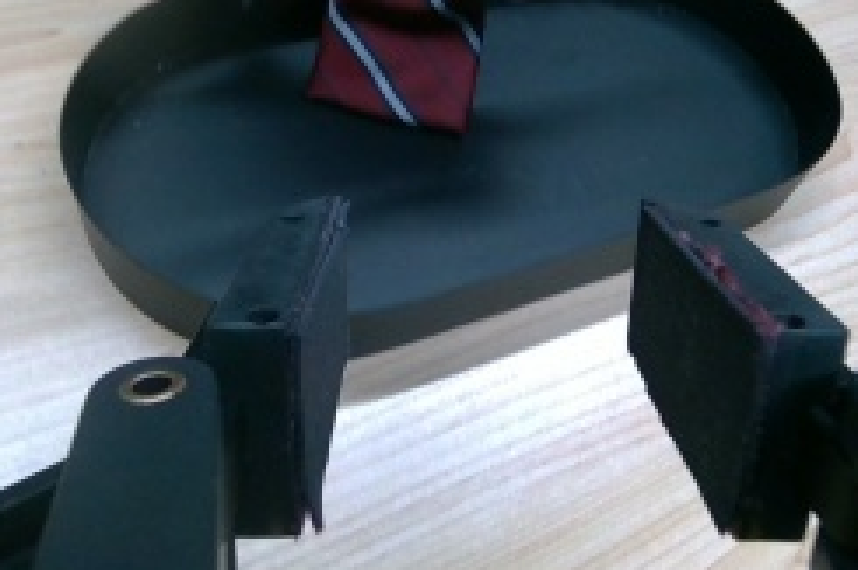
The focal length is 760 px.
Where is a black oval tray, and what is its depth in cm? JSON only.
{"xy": [660, 89], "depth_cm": 33.3}
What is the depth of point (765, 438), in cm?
7.5
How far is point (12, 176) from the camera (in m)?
0.255
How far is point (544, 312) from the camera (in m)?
0.255
